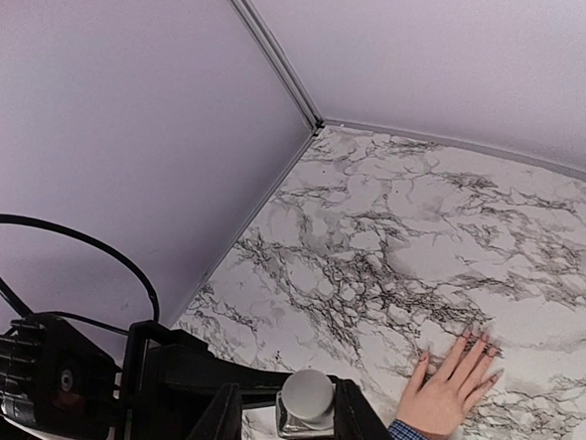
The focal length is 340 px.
<question>What's the z-distance of pixel (418,104) from the camera (centimetres)?</question>
<answer>61.2</answer>
<question>Can you tell how far pixel (284,66) is from the camera (centimetres)?</question>
<answer>74.6</answer>
<question>Is pixel (306,345) farther from the camera than pixel (207,420), or is it the other way around?</question>
<answer>pixel (306,345)</answer>
<question>What's the camera depth reading for pixel (267,135) (centimetres)?</question>
<answer>78.6</answer>
<question>Tell me the distance from the camera to pixel (406,17). I need it in centimetres.</question>
<answer>46.9</answer>
<question>depth of pixel (173,137)
I need it in centimetres.</question>
<answer>62.6</answer>
